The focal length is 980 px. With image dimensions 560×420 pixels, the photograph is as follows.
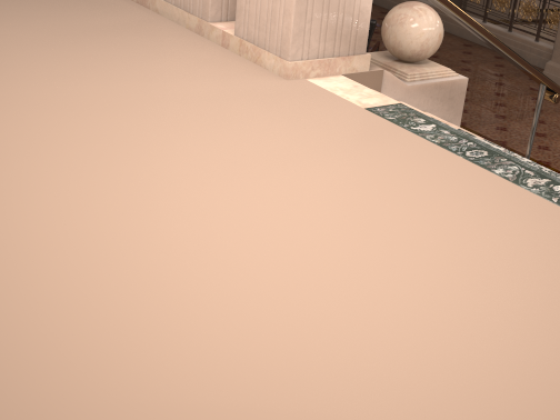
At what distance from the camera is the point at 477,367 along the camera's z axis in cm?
370

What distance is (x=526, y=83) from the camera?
10.9 m

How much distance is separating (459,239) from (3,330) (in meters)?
2.19

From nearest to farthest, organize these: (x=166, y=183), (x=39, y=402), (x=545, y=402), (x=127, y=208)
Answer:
(x=39, y=402) → (x=545, y=402) → (x=127, y=208) → (x=166, y=183)

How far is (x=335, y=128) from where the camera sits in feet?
19.8

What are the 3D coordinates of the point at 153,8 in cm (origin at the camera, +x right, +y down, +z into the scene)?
(-103, -165, 820)

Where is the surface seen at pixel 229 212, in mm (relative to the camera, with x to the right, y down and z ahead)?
(-242, 15, 4775)

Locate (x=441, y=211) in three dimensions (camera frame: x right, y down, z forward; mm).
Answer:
(836, 9, 5017)

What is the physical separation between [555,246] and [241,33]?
3.31 m

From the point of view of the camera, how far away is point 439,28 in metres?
7.77

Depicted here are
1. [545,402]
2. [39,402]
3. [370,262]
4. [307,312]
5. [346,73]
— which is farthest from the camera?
[346,73]

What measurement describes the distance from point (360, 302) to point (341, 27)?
3.34m

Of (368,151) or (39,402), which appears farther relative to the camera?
(368,151)

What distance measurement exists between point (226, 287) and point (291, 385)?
2.40ft

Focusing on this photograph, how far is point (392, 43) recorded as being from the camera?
25.6 feet

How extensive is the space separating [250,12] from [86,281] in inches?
139

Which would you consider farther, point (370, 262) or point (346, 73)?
point (346, 73)

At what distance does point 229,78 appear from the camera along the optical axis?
6.75m

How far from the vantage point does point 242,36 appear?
7.23 m

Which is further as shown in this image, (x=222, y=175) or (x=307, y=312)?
(x=222, y=175)

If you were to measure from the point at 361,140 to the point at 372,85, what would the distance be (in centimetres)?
155

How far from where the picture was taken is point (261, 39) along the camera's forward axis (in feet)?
23.1

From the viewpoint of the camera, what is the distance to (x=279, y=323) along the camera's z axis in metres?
3.87
